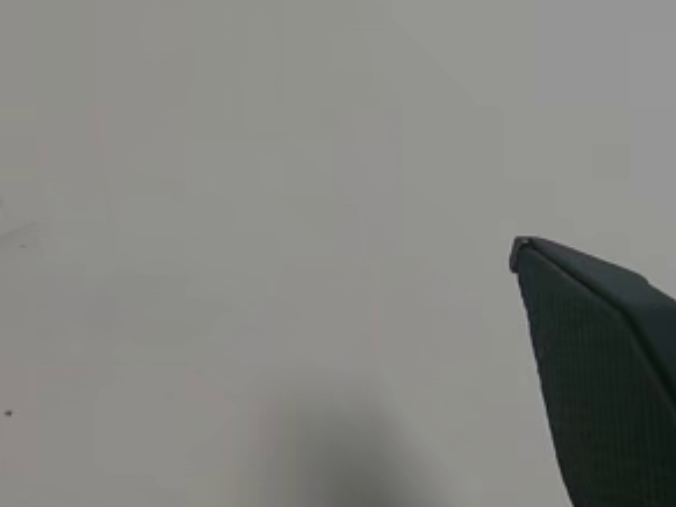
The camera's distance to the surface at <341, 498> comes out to 0.15m.
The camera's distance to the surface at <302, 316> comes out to 0.18m.
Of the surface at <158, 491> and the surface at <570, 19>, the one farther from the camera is the surface at <570, 19>.
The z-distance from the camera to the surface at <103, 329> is 0.17m.
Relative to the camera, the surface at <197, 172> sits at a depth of 0.20m.
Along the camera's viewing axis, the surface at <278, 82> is 0.24m out.
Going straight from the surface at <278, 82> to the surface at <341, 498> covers 0.12m.
